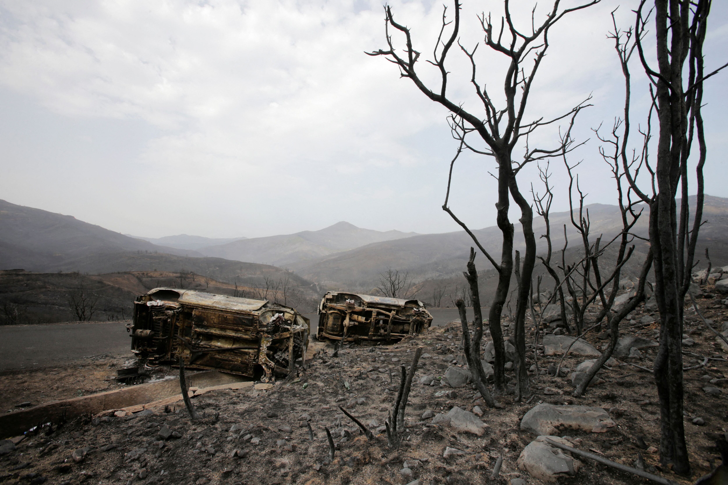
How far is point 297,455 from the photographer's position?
310cm

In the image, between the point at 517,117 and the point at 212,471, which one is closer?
the point at 212,471

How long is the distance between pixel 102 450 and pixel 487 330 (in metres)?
7.90

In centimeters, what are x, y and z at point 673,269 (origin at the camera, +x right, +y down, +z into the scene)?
(220, 19, 229)

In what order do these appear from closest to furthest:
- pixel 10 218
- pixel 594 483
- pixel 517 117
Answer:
pixel 594 483 < pixel 517 117 < pixel 10 218

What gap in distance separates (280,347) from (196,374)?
1.64 meters

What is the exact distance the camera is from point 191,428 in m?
3.68

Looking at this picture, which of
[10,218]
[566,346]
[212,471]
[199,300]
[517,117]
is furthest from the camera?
[10,218]

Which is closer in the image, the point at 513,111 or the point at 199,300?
the point at 513,111

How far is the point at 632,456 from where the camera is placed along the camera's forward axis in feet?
8.29

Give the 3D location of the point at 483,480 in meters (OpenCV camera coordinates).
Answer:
(0.92, 1.84, 2.49)

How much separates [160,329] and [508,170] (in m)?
6.85

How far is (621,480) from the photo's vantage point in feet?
7.47

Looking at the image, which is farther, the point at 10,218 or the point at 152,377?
the point at 10,218

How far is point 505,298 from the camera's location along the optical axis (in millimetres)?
3693

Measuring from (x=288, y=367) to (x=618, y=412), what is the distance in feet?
16.2

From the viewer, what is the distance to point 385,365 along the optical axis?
632 cm

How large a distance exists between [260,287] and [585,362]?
41829mm

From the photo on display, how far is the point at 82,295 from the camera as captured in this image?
16547 millimetres

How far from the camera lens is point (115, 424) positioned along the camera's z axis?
146 inches

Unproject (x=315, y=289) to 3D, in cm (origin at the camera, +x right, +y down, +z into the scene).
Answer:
(-688, 666, 4606)

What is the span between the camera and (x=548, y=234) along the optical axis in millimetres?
6469

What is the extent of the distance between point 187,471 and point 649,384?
5.04m
